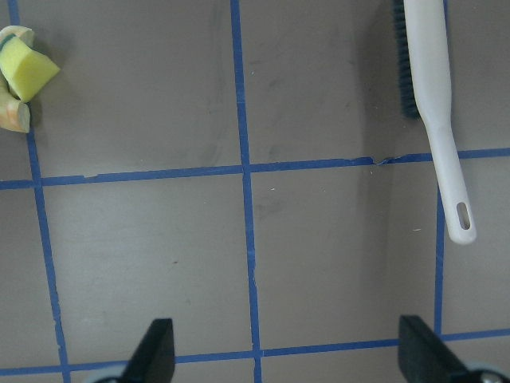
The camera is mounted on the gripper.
Along its longest axis, how long is the brush handle at (456, 203) (mm)? That's around 122 mm.
